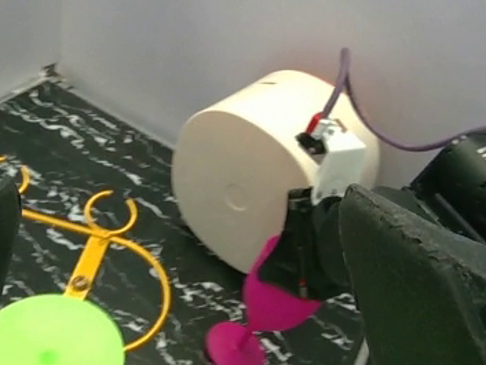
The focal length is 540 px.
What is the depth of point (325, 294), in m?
0.479
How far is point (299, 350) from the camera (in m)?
0.685
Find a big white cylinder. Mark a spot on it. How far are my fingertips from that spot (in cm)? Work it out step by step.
Where the fingertips would meet: pixel (176, 193), depth ~ 14.9 cm
Big white cylinder: pixel (240, 159), depth ~ 67.0 cm
Ahead = object depth - fingertip depth = 67.0 - 14.9 = 52.1 cm
Right of the fingertips ~ 7.3 cm
Down from the fingertips ~ 2.3 cm
Total distance = sqrt(ahead**2 + right**2 + down**2) = sqrt(52.1**2 + 7.3**2 + 2.3**2) = 52.7 cm
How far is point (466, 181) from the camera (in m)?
0.382
